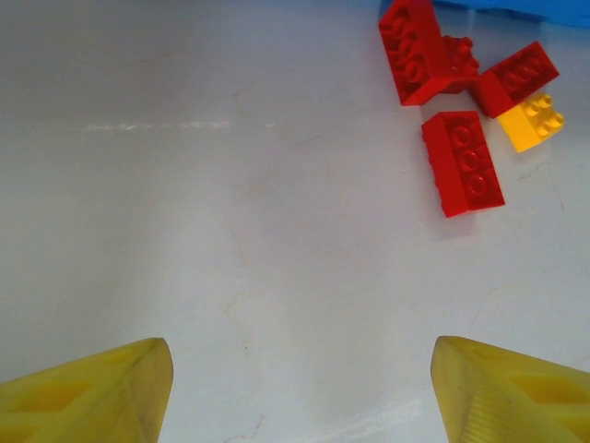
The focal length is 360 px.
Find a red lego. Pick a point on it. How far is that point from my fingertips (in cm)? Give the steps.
Where the fingertips would meet: at (301, 356), depth ≈ 9.4 cm
Red lego: at (466, 179), depth ≈ 21.8 cm
Forward = object depth - fingertip depth = 21.8 - 9.4 = 12.4 cm
Right of the fingertips ≈ 10.2 cm
Down from the fingertips ≈ -6.0 cm
Distance = √(forward² + right² + down²) = √(12.4² + 10.2² + (-6.0)²) = 17.1 cm
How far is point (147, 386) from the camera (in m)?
0.081
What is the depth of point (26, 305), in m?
0.152
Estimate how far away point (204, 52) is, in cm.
20.5
